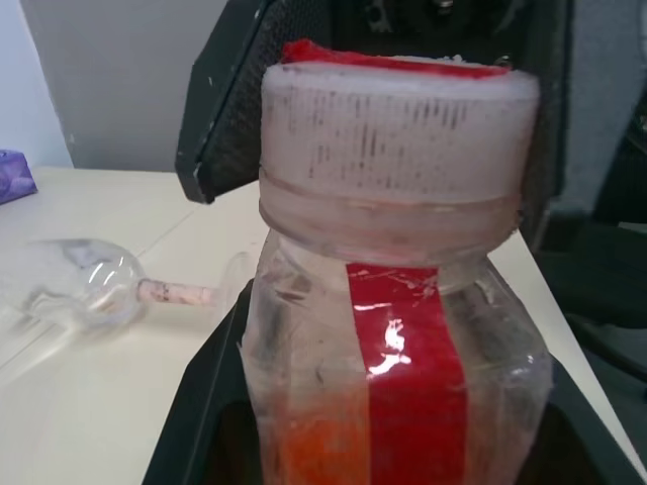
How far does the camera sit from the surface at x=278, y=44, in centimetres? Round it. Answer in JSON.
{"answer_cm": 7}
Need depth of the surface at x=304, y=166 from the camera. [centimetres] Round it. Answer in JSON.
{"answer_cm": 5}
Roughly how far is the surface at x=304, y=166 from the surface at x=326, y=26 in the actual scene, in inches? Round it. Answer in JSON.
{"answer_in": 2}
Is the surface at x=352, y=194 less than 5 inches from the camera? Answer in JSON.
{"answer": true}
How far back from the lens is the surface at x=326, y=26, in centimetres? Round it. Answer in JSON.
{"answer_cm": 9}
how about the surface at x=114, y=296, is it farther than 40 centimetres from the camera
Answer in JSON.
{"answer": false}
